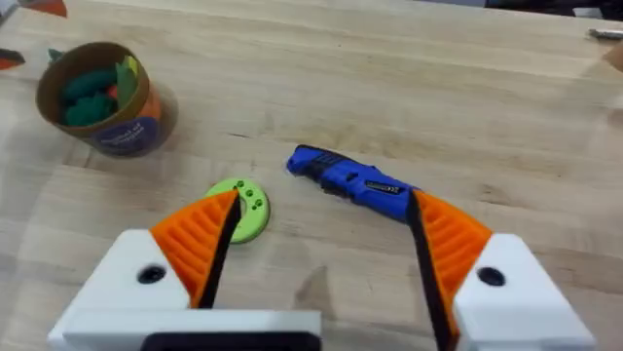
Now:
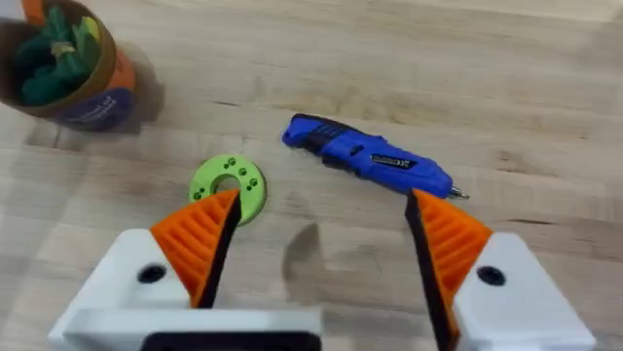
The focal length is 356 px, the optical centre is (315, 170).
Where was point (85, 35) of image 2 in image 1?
[125, 70]
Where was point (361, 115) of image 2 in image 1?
[358, 149]
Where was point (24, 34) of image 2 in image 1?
[75, 71]
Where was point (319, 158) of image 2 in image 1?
[318, 184]
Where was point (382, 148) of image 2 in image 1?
[374, 176]
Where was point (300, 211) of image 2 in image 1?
[299, 231]
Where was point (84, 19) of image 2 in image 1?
[126, 57]
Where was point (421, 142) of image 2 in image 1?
[412, 174]
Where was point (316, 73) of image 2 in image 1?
[320, 112]
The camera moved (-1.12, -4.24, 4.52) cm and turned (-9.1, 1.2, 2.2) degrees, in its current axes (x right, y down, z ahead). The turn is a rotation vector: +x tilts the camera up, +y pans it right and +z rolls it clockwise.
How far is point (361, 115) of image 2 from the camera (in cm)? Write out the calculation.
Match in image 1: (358, 149)
Lens distortion: small
With the camera's turn undone = (358, 149) rotated by (9.1, -1.2, -2.2) degrees = (349, 90)
Shift in y = 90 − 115 = -25 px
Pixels from centre = 90 − 170 = -80 px
Depth = (focal length × move down − pixels from centre × move ahead) / shift = (356 × (-4.24) − (-80) × 4.52) / (-25) = (-1509.44 − (-361.6)) / (-25) = -1147.84 / (-25) = 45.9 cm
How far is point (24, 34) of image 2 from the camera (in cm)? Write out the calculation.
Match in image 1: (75, 71)
Lens distortion: small
With the camera's turn undone = (75, 71) rotated by (9.1, -1.2, -2.2) degrees = (44, 15)
Shift in x = 44 − 24 = 20 px
Pixels from centre = 44 − 315 = -271 px
Depth = (focal length × move right − pixels from centre × move ahead) / shift = (356 × (-1.12) − (-271) × 4.52) / 20 = (-398.72 − (-1224.92)) / 20 = 826.2 / 20 = 41.3 cm
